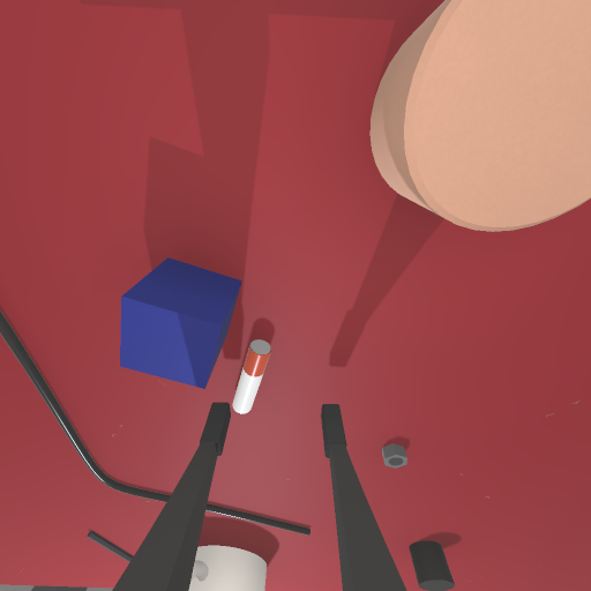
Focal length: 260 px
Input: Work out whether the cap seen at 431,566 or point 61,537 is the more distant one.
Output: point 61,537
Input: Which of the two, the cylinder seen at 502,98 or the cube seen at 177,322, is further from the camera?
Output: cube
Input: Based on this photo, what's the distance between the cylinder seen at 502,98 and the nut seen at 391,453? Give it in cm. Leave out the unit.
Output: 17
